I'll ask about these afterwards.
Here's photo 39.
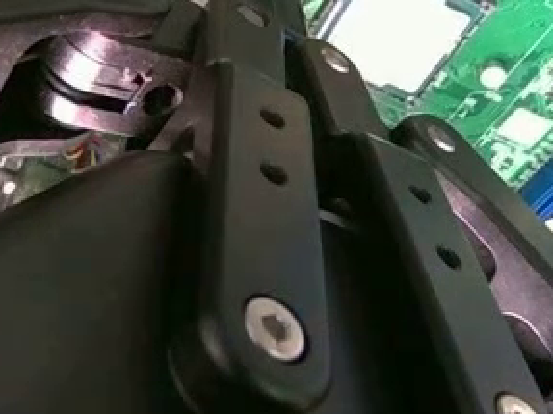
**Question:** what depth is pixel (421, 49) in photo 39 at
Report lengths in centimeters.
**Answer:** Roughly 22.8 centimeters.

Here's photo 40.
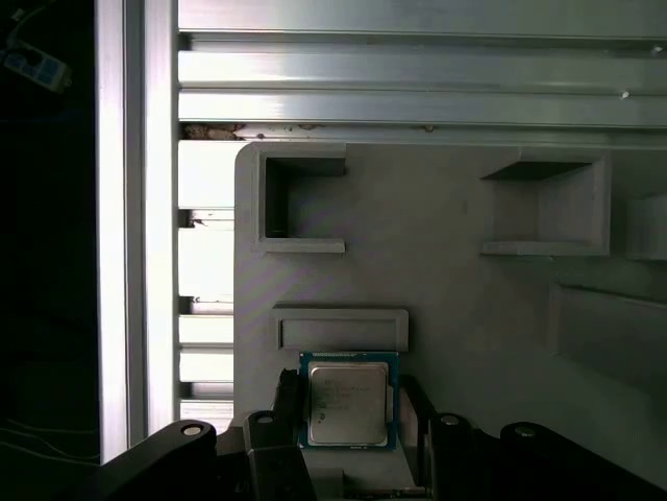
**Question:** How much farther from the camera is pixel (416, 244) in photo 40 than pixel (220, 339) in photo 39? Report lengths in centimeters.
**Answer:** 11.6 centimeters.

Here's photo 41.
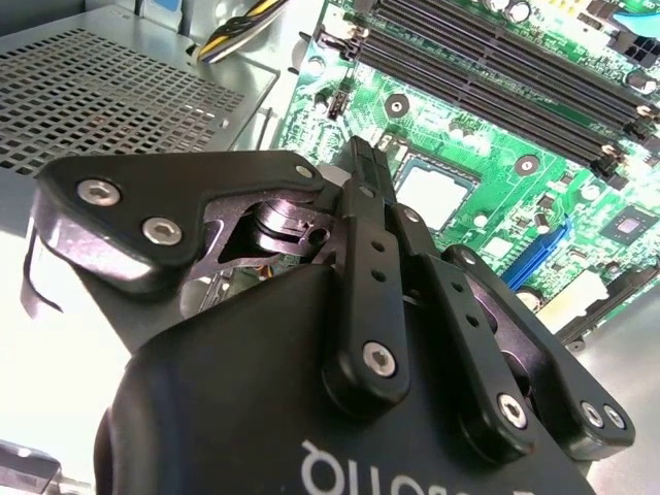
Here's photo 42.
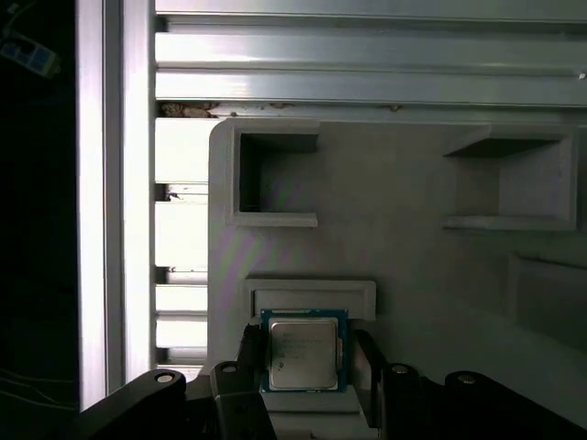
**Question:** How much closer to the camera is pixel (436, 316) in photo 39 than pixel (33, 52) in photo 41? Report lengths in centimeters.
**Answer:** 5.4 centimeters.

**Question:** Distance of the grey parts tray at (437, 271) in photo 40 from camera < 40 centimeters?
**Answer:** Yes.

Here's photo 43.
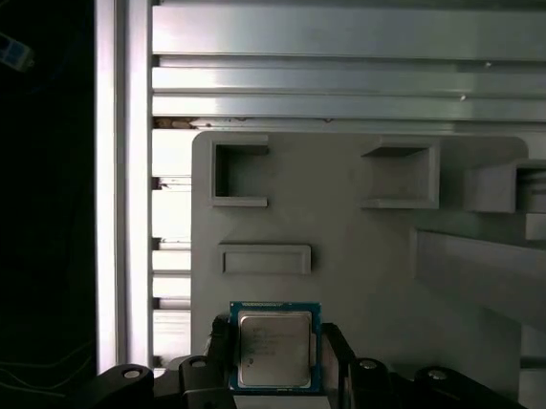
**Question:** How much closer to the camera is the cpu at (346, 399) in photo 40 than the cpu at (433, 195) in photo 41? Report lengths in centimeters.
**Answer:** 6.9 centimeters.

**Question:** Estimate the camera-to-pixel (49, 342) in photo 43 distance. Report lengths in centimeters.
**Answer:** Roughly 105.3 centimeters.

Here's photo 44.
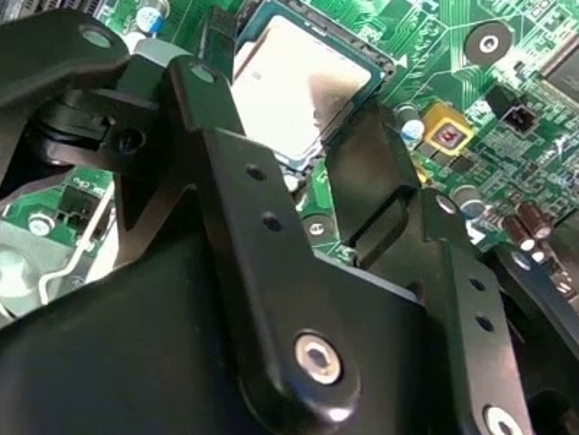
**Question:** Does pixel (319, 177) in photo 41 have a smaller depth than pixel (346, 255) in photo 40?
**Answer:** Yes.

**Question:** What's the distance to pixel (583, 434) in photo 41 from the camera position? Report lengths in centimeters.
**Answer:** Roughly 8.6 centimeters.

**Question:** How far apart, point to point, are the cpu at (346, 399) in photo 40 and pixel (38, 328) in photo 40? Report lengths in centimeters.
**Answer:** Roughly 113.7 centimeters.

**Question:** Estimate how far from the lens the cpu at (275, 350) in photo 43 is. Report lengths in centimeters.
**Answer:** Roughly 15.4 centimeters.

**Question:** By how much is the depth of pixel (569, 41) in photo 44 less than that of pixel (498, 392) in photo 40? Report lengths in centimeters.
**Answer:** 3.7 centimeters.

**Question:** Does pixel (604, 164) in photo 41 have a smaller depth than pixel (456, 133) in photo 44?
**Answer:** No.

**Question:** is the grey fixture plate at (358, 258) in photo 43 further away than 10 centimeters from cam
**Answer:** Yes.

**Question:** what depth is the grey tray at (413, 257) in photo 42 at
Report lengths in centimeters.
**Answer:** Roughly 16.9 centimeters.

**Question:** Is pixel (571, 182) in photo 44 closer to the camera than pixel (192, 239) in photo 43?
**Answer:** Yes.

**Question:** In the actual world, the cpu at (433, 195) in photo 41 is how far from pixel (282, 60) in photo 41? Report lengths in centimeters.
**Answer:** Roughly 10.5 centimeters.

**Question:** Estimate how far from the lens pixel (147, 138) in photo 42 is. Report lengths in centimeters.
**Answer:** Roughly 17.3 centimeters.

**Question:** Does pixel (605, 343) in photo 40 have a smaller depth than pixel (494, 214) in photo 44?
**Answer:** Yes.

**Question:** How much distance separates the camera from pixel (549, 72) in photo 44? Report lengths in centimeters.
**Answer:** Roughly 15.3 centimeters.

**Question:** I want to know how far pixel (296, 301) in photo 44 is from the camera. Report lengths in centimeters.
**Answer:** Roughly 7.4 centimeters.

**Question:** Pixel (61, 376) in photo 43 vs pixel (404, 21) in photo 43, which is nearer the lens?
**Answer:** Pixel (404, 21) in photo 43.

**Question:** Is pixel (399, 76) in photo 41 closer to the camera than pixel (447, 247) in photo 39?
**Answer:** No.

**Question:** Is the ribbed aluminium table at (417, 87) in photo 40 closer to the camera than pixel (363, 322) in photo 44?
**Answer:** No.

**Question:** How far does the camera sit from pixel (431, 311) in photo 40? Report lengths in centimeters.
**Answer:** Roughly 18.4 centimeters.

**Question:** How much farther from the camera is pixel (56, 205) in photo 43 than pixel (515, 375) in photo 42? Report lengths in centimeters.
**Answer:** 87.2 centimeters.

